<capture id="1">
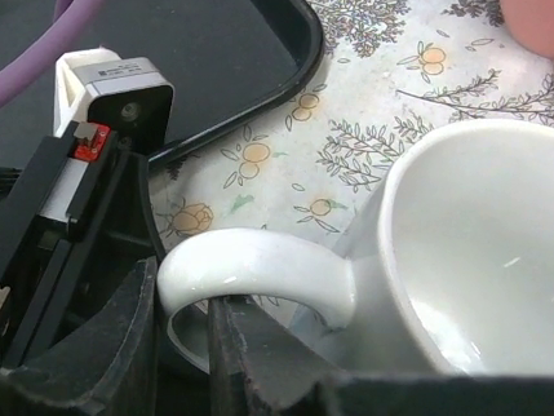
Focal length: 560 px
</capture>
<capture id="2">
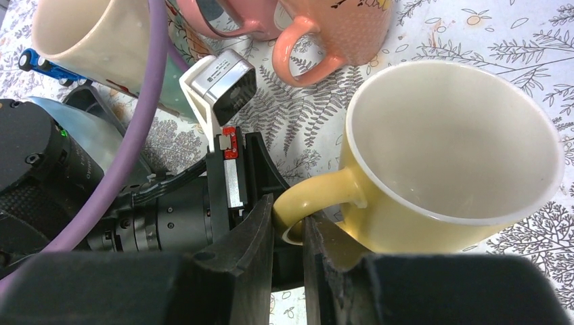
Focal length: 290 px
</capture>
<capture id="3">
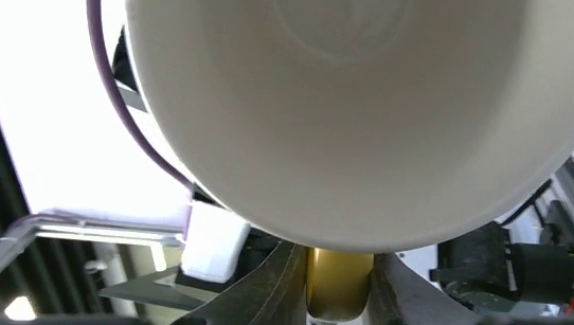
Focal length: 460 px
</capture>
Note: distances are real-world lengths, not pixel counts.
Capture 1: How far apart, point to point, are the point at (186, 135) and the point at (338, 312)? 175 mm
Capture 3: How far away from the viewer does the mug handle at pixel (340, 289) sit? 116 mm
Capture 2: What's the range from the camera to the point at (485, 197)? 132 mm
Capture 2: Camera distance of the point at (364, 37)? 207 mm
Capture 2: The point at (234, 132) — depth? 179 mm
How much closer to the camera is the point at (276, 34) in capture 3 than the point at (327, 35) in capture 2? 97 mm
